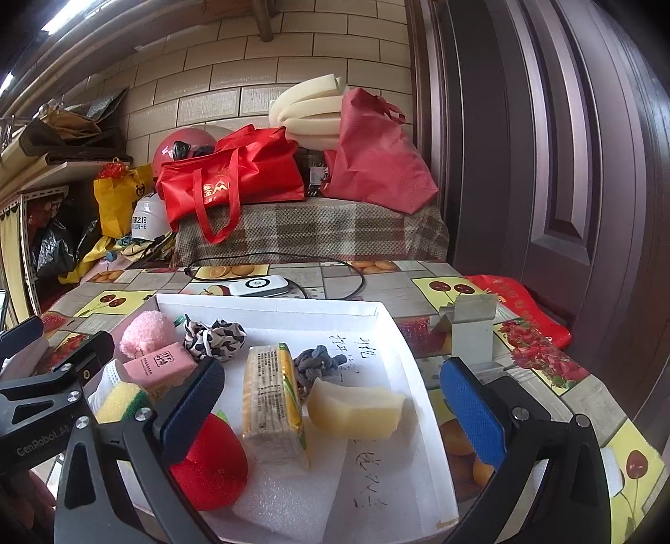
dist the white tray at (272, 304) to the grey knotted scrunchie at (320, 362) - 11.5 centimeters
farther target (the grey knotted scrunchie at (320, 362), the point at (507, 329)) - the point at (507, 329)
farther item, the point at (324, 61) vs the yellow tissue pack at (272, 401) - the point at (324, 61)
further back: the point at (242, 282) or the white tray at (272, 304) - the point at (242, 282)
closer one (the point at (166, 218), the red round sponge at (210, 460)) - the red round sponge at (210, 460)
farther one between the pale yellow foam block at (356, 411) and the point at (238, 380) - the point at (238, 380)
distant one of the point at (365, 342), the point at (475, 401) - the point at (365, 342)
